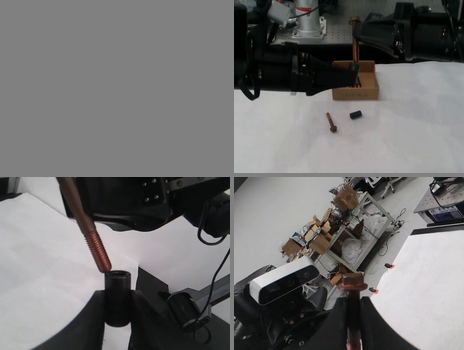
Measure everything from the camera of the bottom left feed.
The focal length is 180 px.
How far apart are the white worktop at (39, 267) and the black sleeve at (117, 297) in real space, point to point? (in cm) Tell me briefly. Answer: Close to 47.4 centimetres.
What's the z-distance of the black sleeve at (117, 297) from the camera? (in cm) Tell me briefly. Answer: Depth: 10.5 centimetres.
For this image, determine the depth of the white worktop at (39, 267). (in cm) Answer in a sentence. Answer: It's 52.4 centimetres away.
Need depth of the spot at pixel (181, 336) from the camera. (in cm) Answer in a sentence. Answer: The depth is 6.7 centimetres.
